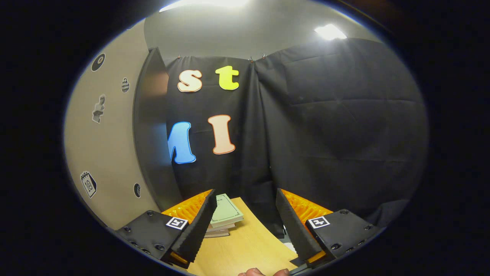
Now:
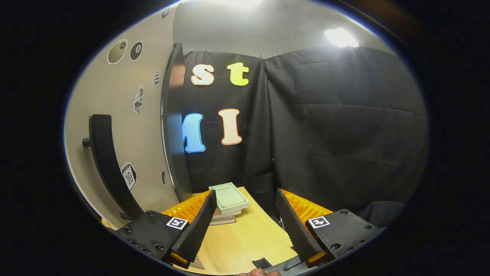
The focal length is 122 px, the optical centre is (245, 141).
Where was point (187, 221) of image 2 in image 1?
on the gripper
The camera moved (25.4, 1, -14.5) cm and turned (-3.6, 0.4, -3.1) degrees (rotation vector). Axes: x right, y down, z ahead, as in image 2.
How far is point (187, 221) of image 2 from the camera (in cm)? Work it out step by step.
In image 1: it moves with the camera, so can't triangulate
Estimated depth ≈ 6.4 cm
